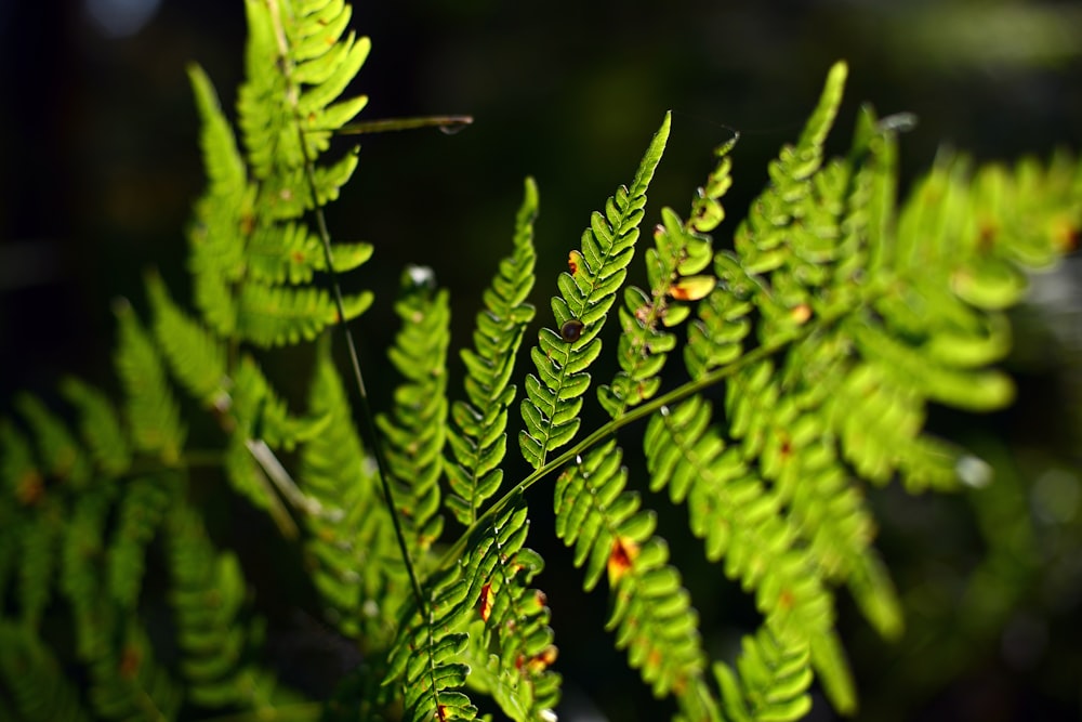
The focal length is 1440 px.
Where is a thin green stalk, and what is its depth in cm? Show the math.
Position in the image: (629, 420)
Edge pixels: (434, 569), (833, 316)
Apparent size = √((833 − 434)² + (569 − 316)²) = 472 px
Actual size ≈ 7.1 cm
Depth = focal length × actual size / apparent size = 1440 × 7.1 / 472 = 21.7 cm
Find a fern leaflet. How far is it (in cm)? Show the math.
Position in the image: (583, 313)
Edge pixels: (528, 459), (668, 115)
Apparent size = √((668 − 528)² + (459 − 115)²) = 371 px
Actual size ≈ 5.1 cm
Depth = focal length × actual size / apparent size = 1440 × 5.1 / 371 = 19.8 cm
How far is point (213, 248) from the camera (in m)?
0.261
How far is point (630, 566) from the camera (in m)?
0.222
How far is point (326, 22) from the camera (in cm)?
21.9
